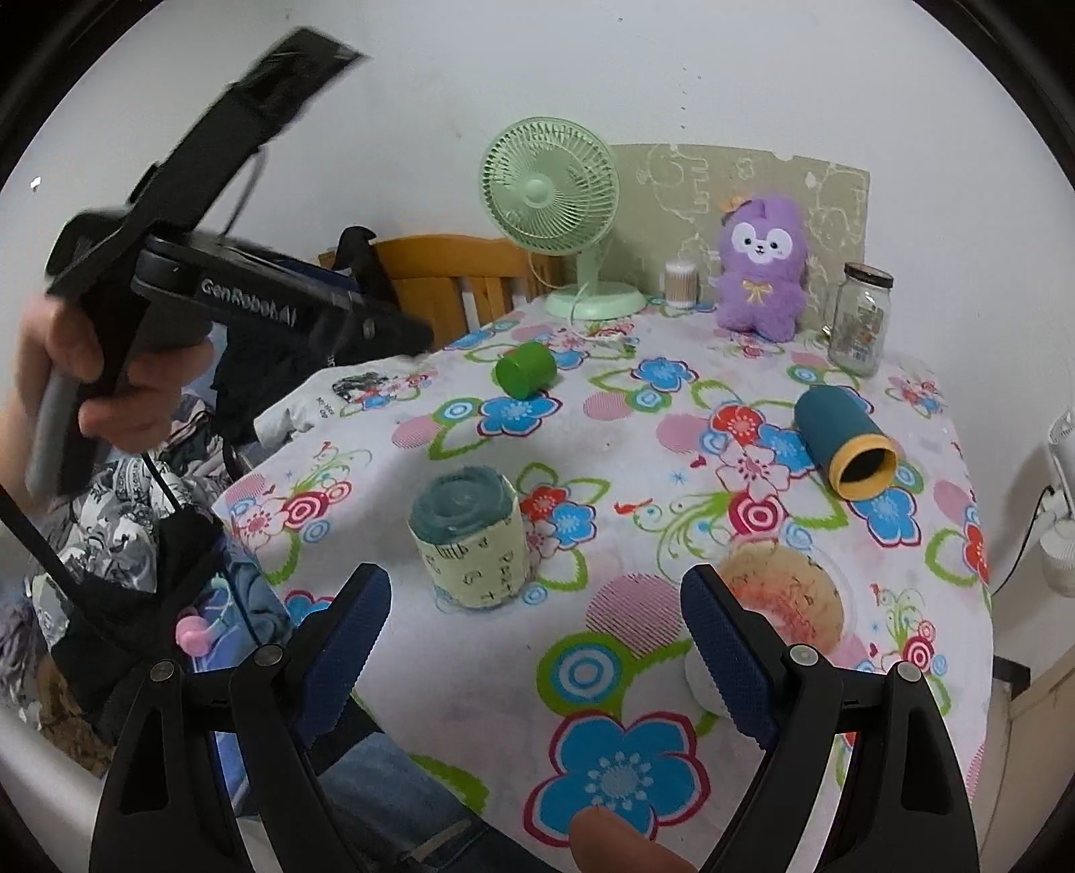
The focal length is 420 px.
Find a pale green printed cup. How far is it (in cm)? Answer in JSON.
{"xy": [471, 546], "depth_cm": 21.2}
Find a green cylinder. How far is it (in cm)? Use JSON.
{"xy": [526, 368], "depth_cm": 42.3}
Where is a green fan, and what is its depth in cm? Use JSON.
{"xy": [551, 195], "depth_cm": 48.2}
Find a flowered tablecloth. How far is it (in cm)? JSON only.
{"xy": [639, 471], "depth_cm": 33.7}
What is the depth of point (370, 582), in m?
0.10
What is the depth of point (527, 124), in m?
0.44
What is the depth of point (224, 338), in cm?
101.9
